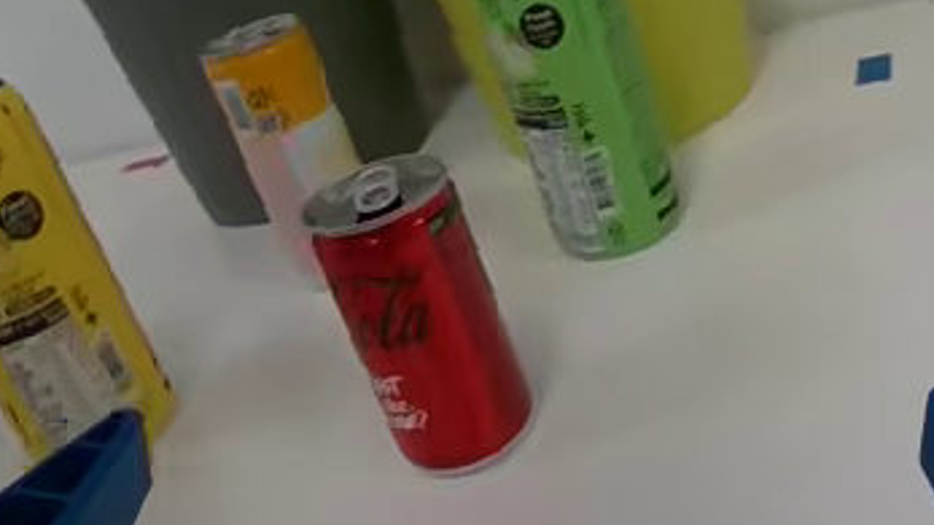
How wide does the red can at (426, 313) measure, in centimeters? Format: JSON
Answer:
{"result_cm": 5.0}
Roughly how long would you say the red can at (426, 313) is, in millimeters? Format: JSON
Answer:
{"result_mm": 113}
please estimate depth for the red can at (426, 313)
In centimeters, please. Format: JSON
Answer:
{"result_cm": 34.8}
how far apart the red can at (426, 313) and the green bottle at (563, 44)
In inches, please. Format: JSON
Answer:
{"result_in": 5.7}
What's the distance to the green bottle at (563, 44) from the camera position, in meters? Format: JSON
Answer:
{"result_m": 0.445}
